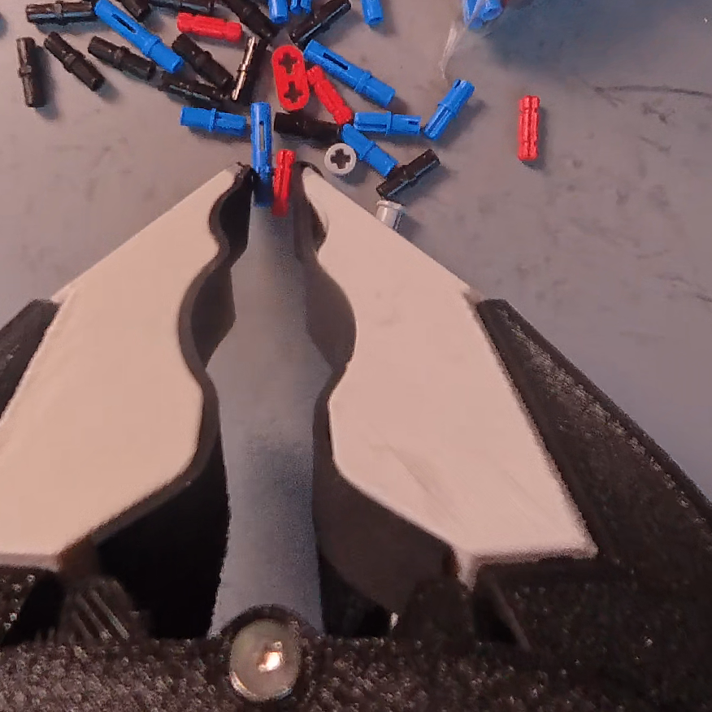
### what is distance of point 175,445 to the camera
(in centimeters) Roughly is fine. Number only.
8

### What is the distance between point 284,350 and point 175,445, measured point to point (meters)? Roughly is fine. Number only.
0.09

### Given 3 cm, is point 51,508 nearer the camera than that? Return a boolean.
False

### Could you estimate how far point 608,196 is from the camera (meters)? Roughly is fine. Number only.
0.17

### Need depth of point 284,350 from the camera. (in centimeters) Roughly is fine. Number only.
16

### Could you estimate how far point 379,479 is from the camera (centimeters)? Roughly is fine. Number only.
8

